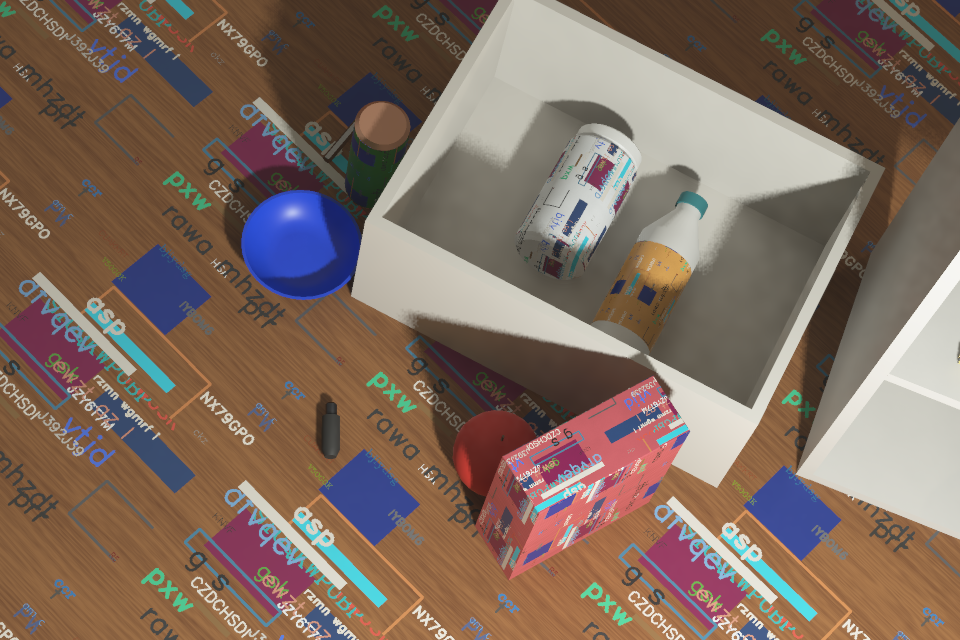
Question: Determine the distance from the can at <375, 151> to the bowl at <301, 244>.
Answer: About 0.14 metres.

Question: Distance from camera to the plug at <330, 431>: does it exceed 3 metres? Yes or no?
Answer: no

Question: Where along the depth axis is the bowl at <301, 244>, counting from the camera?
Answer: It's about 2.33 metres away.

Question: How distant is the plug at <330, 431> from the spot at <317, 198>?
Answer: Straight line: 0.24 metres.

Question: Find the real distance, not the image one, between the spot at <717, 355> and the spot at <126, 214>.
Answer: Roughly 0.60 metres.

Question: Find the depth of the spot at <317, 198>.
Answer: Its depth is about 2.33 metres.

